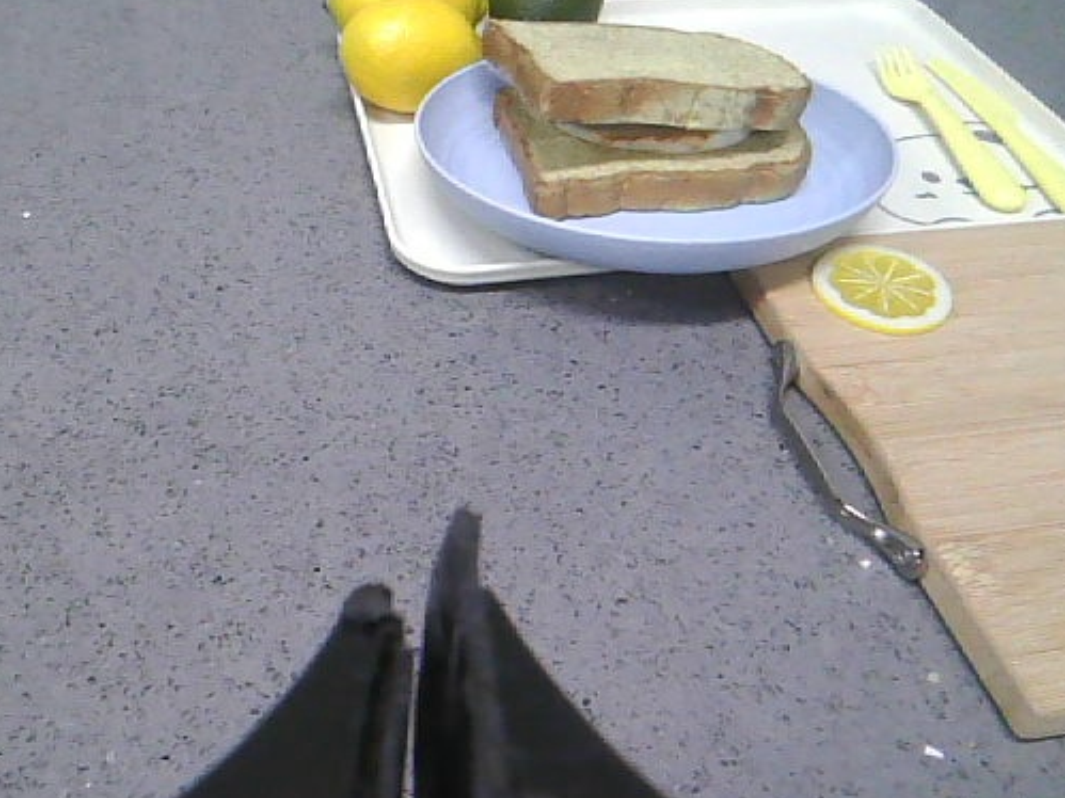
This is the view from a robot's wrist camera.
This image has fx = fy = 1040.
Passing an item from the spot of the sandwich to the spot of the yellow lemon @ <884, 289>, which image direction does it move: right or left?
Right.
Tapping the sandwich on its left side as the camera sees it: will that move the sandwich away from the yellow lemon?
No.
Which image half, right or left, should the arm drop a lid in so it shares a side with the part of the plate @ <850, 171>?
Right.
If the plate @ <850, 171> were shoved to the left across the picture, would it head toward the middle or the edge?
The middle.
